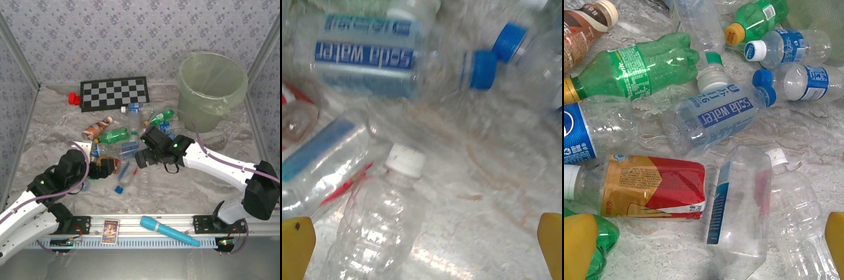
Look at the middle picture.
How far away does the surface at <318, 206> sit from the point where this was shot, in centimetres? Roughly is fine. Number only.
18

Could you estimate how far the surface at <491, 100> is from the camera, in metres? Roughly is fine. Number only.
0.22

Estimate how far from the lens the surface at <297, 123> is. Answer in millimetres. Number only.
204

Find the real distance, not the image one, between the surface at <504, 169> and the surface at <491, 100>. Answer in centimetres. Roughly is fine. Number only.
7

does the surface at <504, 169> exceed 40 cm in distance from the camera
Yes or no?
No.

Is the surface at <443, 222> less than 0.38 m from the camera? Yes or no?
Yes.

